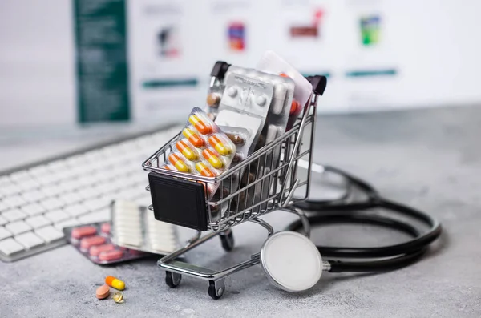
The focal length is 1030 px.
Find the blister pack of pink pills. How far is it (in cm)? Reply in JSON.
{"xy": [99, 244], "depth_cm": 81.9}
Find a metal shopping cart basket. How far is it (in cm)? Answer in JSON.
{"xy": [234, 195], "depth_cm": 72.2}
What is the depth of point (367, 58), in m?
1.145
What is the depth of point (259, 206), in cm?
75.2
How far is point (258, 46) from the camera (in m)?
1.139
